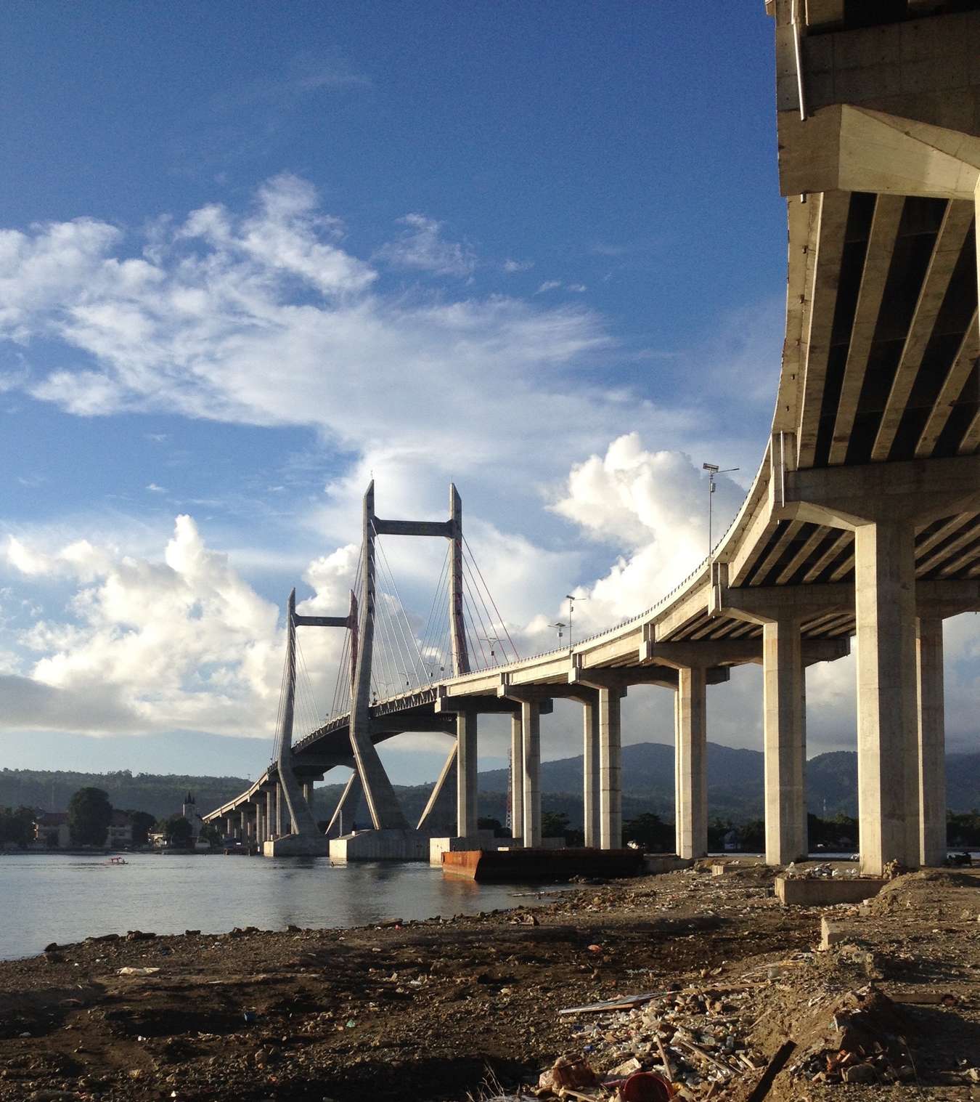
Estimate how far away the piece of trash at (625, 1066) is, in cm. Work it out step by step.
Edges: (610, 1076), (639, 1061)
Actual size ~ 30.0 cm
Size in the image = sqrt((639 - 610)**2 + (1076 - 1061)**2) = 33 px
Focal length ~ 1330 px
Depth = focal length * actual size / size in the image = 1330 * 30.0 / 33 = 1209.1 cm
